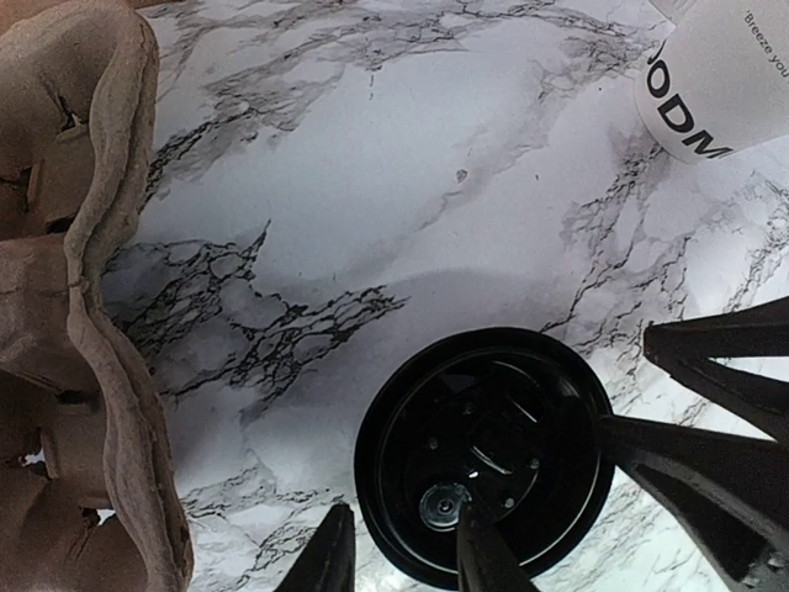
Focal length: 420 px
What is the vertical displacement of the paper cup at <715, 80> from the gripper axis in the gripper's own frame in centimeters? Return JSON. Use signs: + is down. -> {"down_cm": -12.1}
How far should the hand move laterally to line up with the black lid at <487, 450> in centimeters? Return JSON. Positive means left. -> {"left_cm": -2.7}
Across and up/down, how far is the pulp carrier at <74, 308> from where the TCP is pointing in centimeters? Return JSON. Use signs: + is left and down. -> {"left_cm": 8.6, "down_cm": -5.0}
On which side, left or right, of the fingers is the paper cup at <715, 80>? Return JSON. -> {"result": "right"}
